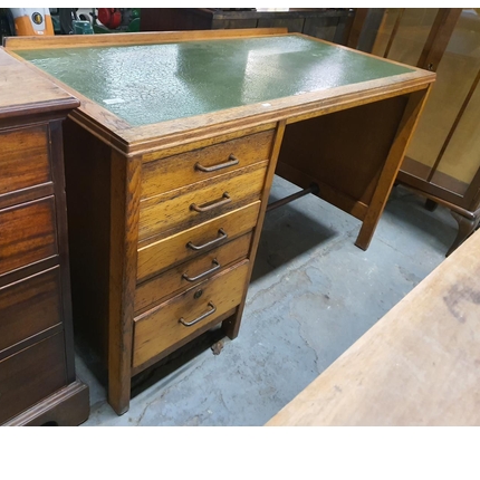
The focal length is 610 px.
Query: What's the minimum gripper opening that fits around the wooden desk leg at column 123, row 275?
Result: roughly 0.07 metres
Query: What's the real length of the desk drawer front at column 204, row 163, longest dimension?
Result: roughly 0.36 metres
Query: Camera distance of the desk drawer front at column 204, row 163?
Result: roughly 1.64 metres
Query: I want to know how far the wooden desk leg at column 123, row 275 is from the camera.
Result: roughly 1.63 metres
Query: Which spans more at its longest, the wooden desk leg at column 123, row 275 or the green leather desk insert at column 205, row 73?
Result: the green leather desk insert
